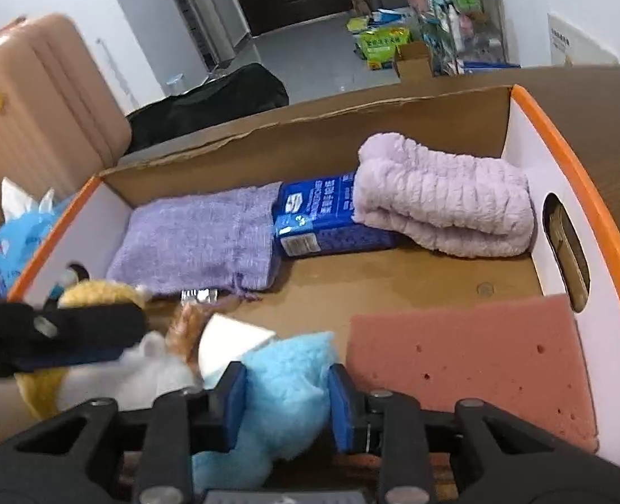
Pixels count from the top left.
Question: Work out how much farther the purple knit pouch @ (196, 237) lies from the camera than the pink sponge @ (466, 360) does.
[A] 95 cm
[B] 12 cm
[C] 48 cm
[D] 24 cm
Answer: B

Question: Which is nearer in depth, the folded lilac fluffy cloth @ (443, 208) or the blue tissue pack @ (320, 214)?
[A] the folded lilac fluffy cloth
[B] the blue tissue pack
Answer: A

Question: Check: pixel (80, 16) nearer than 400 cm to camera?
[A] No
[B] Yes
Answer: B

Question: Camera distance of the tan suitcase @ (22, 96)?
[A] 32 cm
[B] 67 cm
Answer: A

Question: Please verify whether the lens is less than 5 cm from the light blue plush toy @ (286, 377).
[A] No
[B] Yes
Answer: A

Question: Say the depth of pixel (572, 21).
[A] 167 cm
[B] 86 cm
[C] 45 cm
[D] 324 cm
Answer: B

